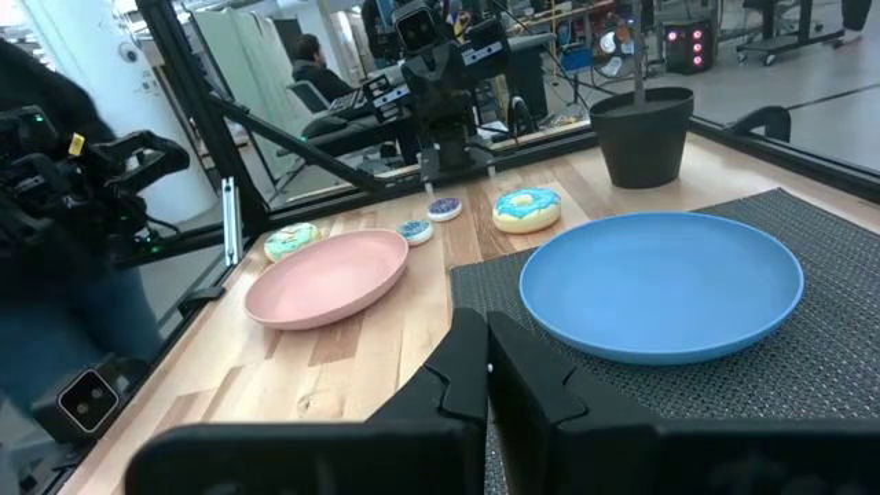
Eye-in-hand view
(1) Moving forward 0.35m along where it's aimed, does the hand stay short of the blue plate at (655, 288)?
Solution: no
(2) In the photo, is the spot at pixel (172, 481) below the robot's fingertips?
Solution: yes
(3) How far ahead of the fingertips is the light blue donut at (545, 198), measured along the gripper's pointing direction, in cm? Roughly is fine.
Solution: 42
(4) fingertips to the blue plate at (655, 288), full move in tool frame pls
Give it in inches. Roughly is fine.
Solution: right by 6 / down by 4 / forward by 9
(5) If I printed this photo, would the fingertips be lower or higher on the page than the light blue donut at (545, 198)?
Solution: lower
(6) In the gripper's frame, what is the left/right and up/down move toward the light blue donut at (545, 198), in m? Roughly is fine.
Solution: right by 0.11 / down by 0.07
